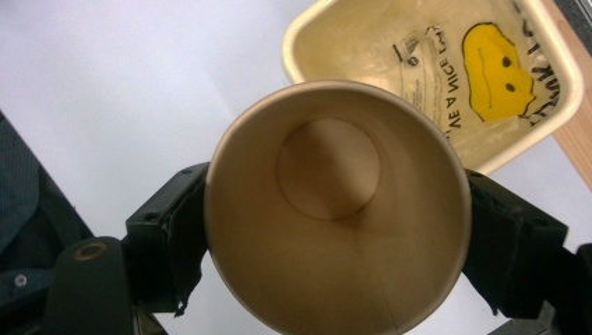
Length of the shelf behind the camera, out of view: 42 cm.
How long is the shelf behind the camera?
The shelf behind the camera is 42 cm long.
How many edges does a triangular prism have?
Nine edges
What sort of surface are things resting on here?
They are over a plain, pale, flat surface, with a strip of wood at the right.
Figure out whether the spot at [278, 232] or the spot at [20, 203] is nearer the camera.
spot at [278, 232]
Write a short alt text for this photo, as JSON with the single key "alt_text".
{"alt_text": "Looking down into an empty cup between two dark gripper fingers, with a plastic tub behind it"}
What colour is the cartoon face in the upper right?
The cartoon face is yellow with dark markings.
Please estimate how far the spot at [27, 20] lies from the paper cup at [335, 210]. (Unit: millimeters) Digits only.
420
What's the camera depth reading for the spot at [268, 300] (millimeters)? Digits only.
86
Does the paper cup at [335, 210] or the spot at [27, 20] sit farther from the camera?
spot at [27, 20]
